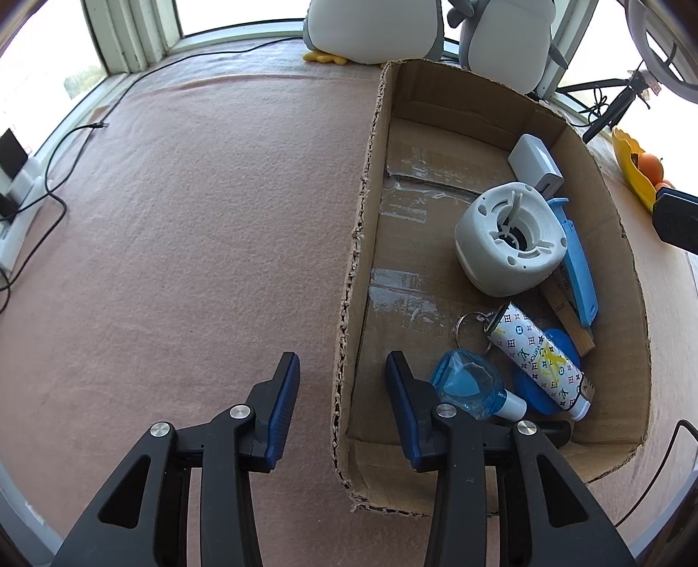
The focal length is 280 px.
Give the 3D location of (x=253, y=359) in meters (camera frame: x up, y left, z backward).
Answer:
(-0.039, 0.049, -0.132)

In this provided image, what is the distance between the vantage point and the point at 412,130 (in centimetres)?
20.3

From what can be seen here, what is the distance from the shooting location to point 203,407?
4.71 inches

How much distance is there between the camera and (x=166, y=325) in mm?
134

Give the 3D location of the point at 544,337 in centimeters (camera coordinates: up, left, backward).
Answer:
(-2.7, -10.1, -11.5)

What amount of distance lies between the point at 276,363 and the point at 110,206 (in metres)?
0.20

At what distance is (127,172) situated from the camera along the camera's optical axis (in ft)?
0.59

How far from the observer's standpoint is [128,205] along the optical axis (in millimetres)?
164

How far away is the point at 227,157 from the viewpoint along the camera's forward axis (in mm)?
185

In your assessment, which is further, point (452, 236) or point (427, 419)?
point (452, 236)

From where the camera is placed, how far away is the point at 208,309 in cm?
14.0

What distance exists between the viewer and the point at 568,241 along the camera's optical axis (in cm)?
12.6

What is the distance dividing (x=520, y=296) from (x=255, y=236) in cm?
16.7

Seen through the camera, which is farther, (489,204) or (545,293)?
(545,293)

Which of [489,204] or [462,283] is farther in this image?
[462,283]

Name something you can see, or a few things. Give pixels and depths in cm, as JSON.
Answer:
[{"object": "cardboard box", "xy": [361, 241], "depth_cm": 8.8}, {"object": "patterned lighter", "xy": [541, 360], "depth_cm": 11.0}, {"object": "blue phone stand", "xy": [579, 268], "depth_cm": 12.1}, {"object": "blue bottle", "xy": [469, 389], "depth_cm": 11.5}, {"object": "white charger", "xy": [536, 163], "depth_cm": 15.9}]

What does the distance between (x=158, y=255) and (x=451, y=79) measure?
0.834 feet

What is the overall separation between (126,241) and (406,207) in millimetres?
199
